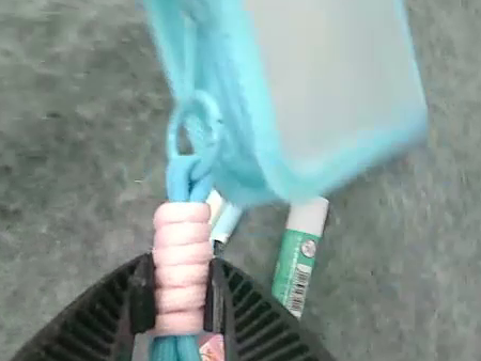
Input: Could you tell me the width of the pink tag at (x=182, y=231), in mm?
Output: 15 mm
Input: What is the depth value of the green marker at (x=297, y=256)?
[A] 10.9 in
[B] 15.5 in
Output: A
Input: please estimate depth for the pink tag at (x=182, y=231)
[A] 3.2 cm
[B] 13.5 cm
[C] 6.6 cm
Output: B
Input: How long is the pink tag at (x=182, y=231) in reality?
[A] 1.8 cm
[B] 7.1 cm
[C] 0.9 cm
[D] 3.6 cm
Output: D
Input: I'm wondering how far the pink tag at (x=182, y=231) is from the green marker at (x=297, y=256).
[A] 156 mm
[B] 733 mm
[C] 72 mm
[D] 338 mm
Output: A
